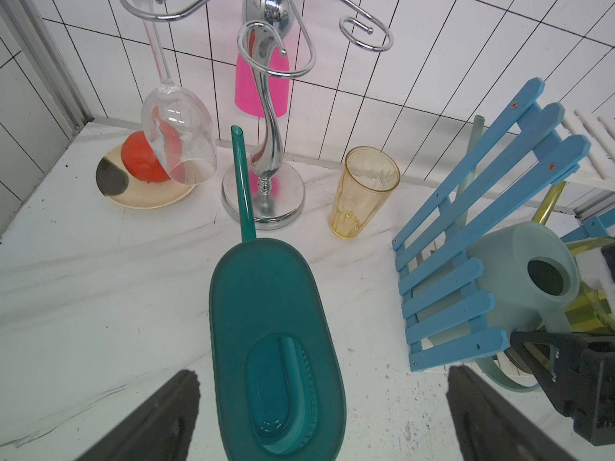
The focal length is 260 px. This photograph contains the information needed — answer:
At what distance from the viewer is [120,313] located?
33.3cm

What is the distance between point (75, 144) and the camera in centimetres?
44.6

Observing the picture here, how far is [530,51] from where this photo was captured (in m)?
0.408

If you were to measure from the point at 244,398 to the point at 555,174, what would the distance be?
0.953 feet

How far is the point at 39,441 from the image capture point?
26.2 centimetres

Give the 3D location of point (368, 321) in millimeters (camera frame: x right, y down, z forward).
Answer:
(94, 132, 398)

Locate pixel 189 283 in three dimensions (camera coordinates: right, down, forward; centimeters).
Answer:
(-16.9, 7.1, 37.0)

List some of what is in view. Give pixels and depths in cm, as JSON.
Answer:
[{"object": "pale mint can", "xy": [511, 271], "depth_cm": 26.6}, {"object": "dark teal can", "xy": [271, 319], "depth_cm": 19.8}]

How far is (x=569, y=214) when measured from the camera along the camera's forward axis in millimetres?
660

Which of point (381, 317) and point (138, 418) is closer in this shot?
point (138, 418)

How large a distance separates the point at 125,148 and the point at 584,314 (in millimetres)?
635

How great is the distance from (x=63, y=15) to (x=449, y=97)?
62.1 cm

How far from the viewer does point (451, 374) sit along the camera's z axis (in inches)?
3.56

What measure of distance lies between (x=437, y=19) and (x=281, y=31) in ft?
0.863

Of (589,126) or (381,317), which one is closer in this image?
(589,126)

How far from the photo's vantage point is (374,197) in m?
0.356

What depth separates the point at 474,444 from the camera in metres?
0.078

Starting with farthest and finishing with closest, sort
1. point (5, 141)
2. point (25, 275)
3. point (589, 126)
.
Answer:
point (5, 141) > point (25, 275) > point (589, 126)
